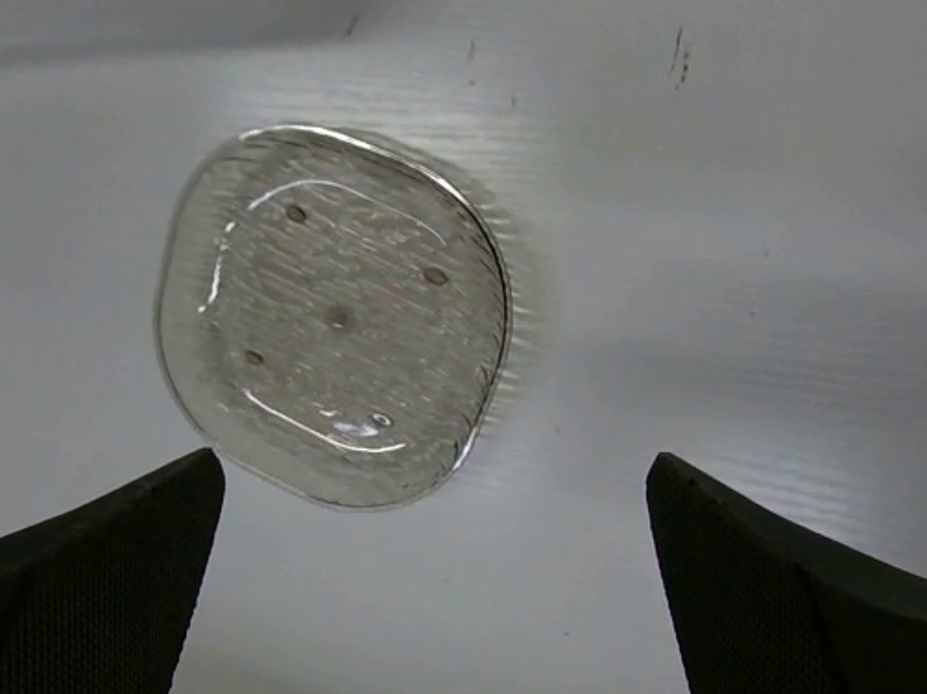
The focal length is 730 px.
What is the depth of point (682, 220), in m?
0.251
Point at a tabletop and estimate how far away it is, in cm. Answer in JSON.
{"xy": [778, 213], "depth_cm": 24.1}
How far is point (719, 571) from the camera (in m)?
0.107
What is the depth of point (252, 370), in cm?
31.3
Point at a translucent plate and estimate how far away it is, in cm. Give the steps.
Position in the image: (337, 342)
Edges: (164, 250), (499, 376)
Span in the image = sqrt((499 - 164)^2 + (376 - 250)^2) = 358 px
True span: about 15.4 cm
Depth = focal length * true span / span in the image = 730 * 15.4 / 358 = 31.4 cm
